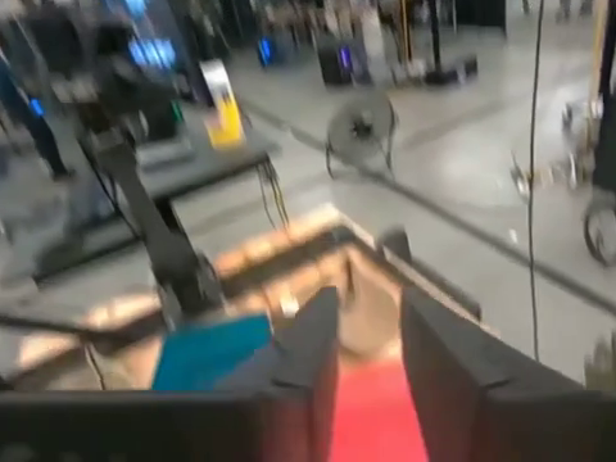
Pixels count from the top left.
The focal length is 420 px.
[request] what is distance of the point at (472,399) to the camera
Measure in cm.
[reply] 6.3
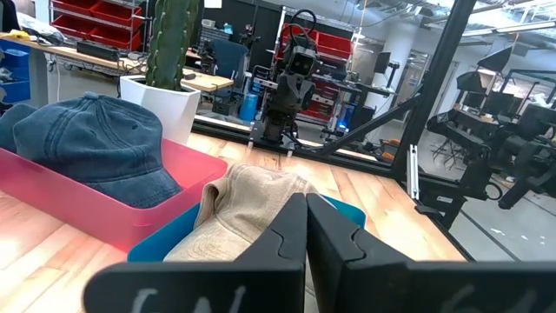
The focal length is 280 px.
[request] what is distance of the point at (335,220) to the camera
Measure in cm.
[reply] 8.1
